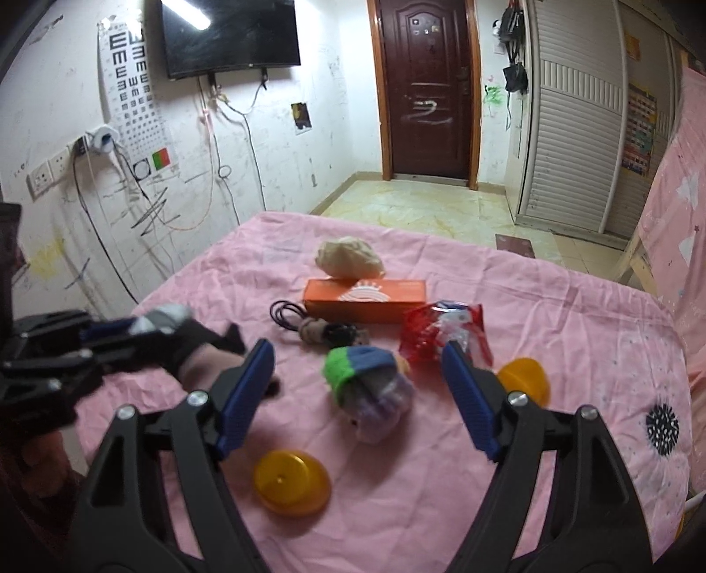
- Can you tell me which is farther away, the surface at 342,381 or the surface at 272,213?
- the surface at 272,213
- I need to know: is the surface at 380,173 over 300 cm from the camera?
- no
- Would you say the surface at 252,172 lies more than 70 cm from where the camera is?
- yes
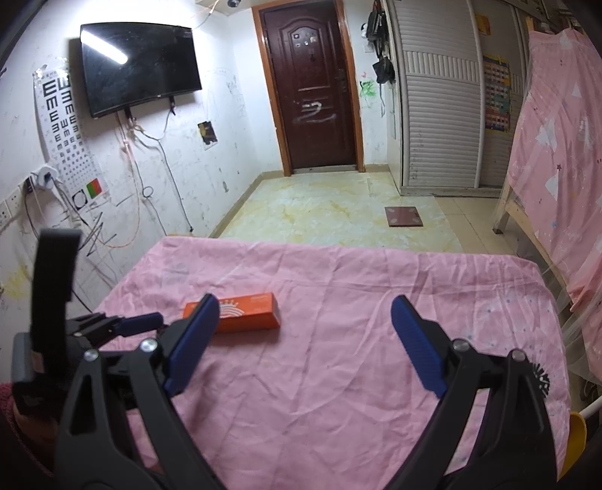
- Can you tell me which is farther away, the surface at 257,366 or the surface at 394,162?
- the surface at 394,162
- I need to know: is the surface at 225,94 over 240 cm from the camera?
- no
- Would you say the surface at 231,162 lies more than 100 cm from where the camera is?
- yes
